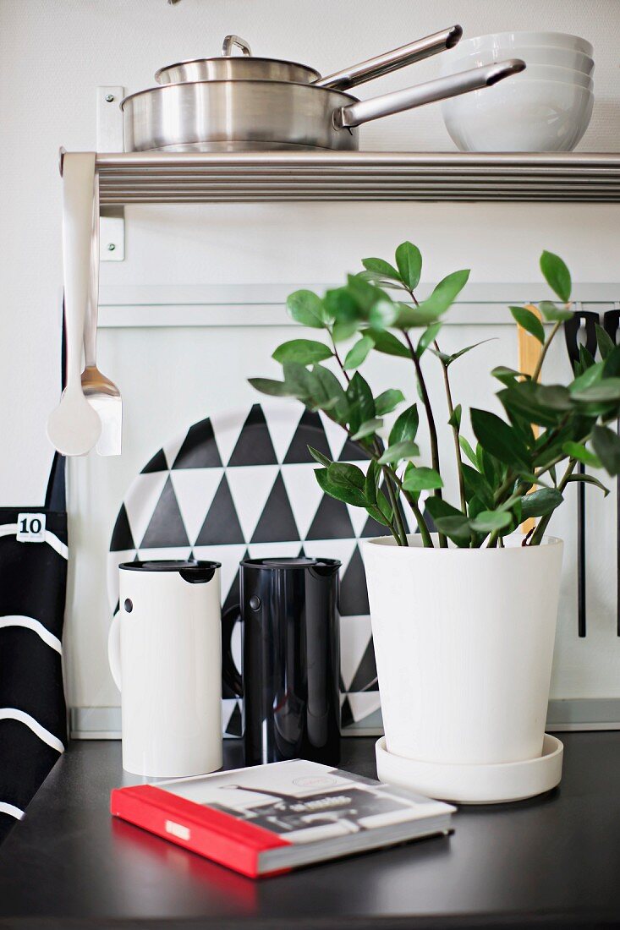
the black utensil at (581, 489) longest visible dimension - 0.36 meters
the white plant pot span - 0.23 meters
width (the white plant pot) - 0.16 meters
